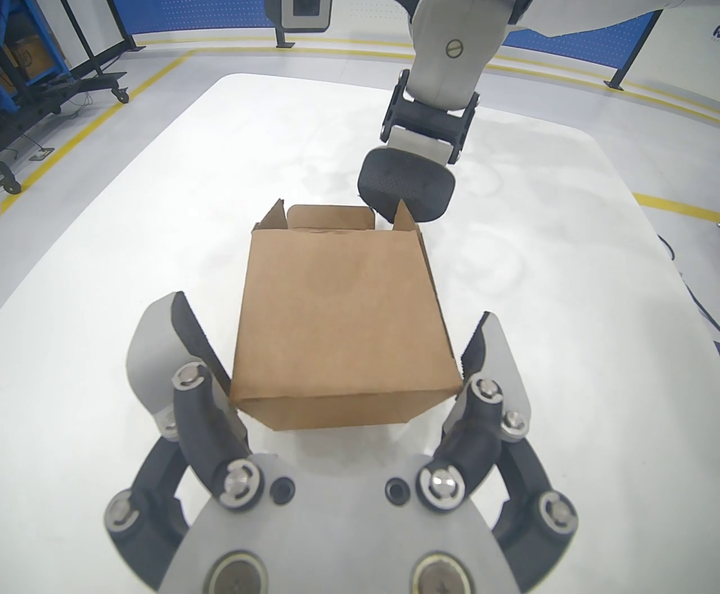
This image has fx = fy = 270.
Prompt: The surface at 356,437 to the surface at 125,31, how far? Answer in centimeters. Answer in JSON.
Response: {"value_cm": 396.0}

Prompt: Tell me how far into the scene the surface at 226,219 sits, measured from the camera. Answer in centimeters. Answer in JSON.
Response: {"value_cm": 24.5}

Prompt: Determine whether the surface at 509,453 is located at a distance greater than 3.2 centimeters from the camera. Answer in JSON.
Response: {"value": true}

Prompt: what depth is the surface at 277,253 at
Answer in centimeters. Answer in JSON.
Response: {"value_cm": 11.4}

